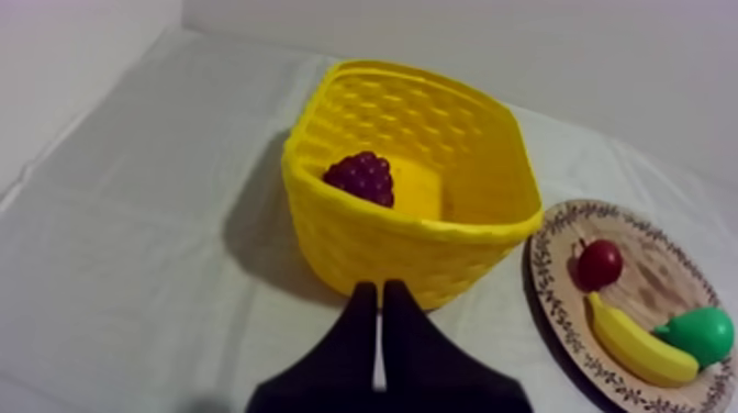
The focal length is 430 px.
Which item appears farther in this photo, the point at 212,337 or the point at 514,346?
the point at 514,346

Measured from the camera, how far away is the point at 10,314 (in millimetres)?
238

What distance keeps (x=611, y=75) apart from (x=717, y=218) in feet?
1.17

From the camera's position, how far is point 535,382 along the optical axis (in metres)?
0.31

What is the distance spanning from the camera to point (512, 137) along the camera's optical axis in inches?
15.35

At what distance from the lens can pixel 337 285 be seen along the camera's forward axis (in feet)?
1.07

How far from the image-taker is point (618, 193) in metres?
0.57

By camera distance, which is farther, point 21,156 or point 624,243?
point 624,243

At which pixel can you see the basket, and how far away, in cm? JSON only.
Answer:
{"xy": [373, 258], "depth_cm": 28.3}

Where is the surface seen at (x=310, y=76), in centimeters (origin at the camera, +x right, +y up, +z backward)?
(-8.5, 19.3, -59.2)

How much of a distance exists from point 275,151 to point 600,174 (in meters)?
0.49

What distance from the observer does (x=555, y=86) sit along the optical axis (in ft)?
2.16

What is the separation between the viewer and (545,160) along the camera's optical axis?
576 mm

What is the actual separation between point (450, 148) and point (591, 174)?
11.01 inches

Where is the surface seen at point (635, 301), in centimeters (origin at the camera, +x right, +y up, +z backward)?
(30.2, -10.4, -40.4)

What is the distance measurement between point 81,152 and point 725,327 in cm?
71.4

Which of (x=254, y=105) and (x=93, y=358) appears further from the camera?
(x=254, y=105)

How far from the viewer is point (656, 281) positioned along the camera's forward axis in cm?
43.6
